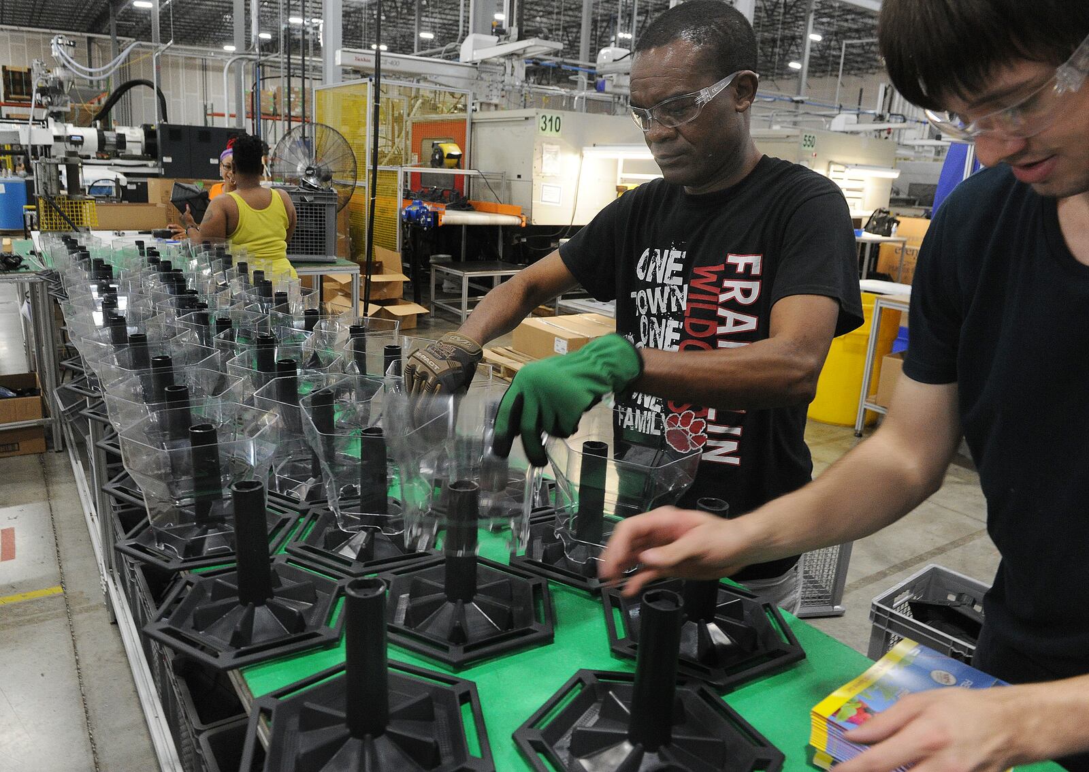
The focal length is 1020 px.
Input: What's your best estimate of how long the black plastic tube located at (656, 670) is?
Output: 0.5 feet.
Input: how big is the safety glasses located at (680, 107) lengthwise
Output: 0.6 feet.
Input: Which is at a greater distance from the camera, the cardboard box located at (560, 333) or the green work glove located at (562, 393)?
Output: The cardboard box.
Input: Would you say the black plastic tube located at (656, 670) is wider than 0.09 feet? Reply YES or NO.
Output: YES.
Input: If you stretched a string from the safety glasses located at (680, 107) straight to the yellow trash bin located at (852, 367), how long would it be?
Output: 9.2 feet.
